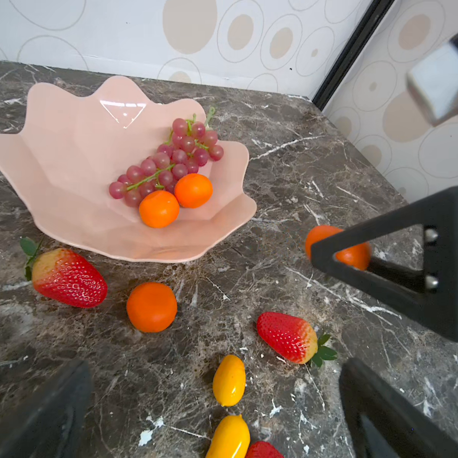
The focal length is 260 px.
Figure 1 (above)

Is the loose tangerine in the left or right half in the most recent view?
left
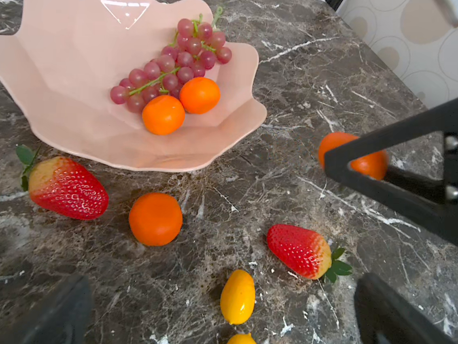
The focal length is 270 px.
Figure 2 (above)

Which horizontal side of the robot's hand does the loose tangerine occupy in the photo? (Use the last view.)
left
